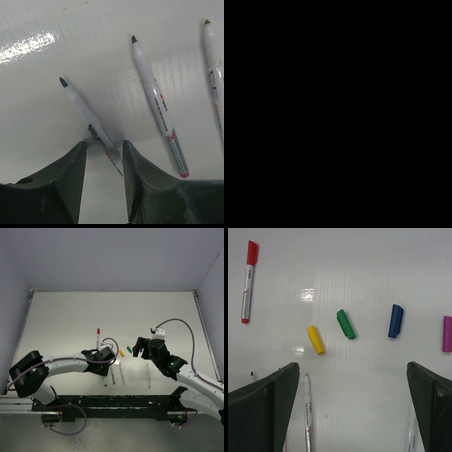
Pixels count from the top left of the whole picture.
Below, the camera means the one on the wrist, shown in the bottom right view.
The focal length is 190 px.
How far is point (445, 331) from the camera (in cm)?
22.0
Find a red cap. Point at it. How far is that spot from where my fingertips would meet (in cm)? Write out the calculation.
Where the fingertips would meet: pixel (352, 366), depth ~ 15.0 cm
Red cap: pixel (252, 253), depth ~ 31.7 cm
Ahead = object depth - fingertip depth = 31.7 - 15.0 = 16.7 cm
Right of the fingertips ~ -17.2 cm
Down from the fingertips ~ -17.3 cm
Total distance = sqrt(ahead**2 + right**2 + down**2) = sqrt(16.7**2 + (-17.2)**2 + (-17.3)**2) = 29.6 cm
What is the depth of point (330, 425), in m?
0.26
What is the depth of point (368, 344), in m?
0.26
